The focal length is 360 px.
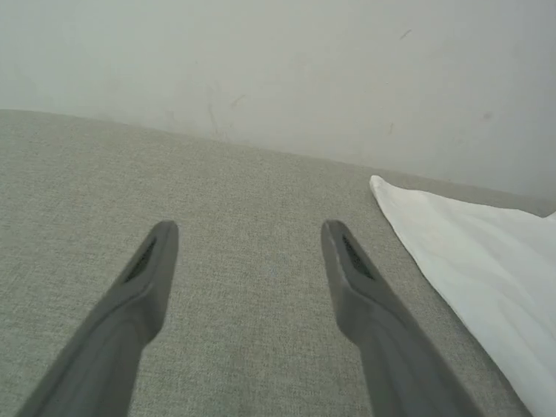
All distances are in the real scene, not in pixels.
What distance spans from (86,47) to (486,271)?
1.749 ft

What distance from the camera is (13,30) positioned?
1.510 ft

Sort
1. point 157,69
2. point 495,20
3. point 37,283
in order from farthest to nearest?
point 157,69 → point 495,20 → point 37,283

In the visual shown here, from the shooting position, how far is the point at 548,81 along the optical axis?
0.467m

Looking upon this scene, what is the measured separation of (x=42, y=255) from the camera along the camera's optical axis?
8.45 inches

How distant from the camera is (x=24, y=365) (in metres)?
0.166

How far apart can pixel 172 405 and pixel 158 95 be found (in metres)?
0.453

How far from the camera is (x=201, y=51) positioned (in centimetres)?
46.9

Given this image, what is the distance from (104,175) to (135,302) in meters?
0.248

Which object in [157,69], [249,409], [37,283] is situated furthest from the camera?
[157,69]

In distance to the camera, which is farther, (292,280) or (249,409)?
(292,280)

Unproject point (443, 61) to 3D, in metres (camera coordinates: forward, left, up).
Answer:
(0.455, -0.211, 0.187)

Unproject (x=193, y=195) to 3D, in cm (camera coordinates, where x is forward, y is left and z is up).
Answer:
(28.8, 6.7, 1.0)

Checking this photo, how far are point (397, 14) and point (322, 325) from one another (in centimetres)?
38.2

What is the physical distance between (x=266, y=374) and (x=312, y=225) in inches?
4.86

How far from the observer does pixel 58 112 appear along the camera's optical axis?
1.778 feet

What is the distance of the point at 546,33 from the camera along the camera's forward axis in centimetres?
42.8

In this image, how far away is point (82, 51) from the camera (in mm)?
478

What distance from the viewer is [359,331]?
0.080 m

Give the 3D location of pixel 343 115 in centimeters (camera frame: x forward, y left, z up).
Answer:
(51.3, -9.3, 13.2)

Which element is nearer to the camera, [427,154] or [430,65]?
[430,65]

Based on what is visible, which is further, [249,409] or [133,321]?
[249,409]

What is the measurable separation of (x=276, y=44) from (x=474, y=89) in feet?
0.884
